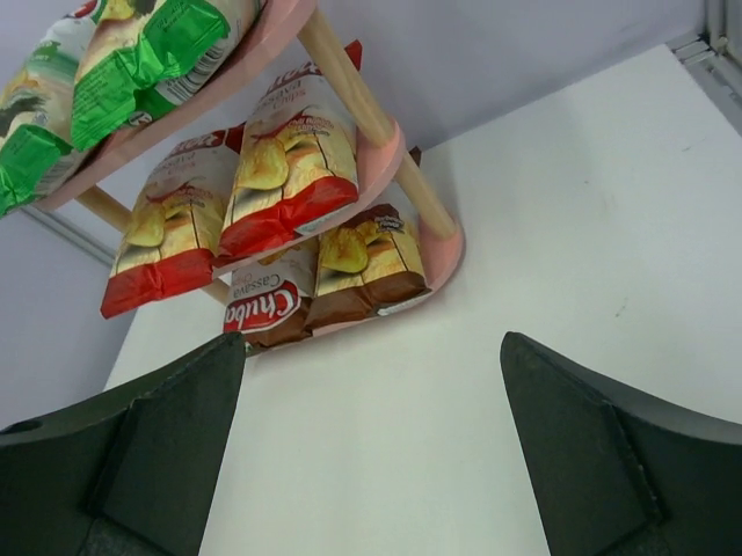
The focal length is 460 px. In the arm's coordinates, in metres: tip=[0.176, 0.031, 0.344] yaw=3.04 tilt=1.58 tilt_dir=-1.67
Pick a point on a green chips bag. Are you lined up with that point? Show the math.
Green chips bag: pixel (155, 51)
Spot straight below the gripper: (587, 534)
Offset right in the picture: about -0.137 m
Offset up in the picture: about 0.250 m
Picture right, in the arm's axes = (cos(yaw), sin(yaw)) = (cos(3.04), sin(3.04)) = (-0.995, 0.101)
Picture up, in the arm's axes = (-sin(yaw), cos(yaw)) = (-0.101, -0.995)
Move = offset right * picture right + offset up * picture up = -0.137 * (-0.995, 0.101) + 0.250 * (-0.101, -0.995) = (0.111, -0.263) m
Goal = tip + move = (0.176, 0.031) + (0.111, -0.263) = (0.287, -0.232) m
Distance to move = sqrt(0.111^2 + (-0.263)^2) = 0.285 m
Lined up (within 0.02 m)? 0.285 >= 0.02, so no
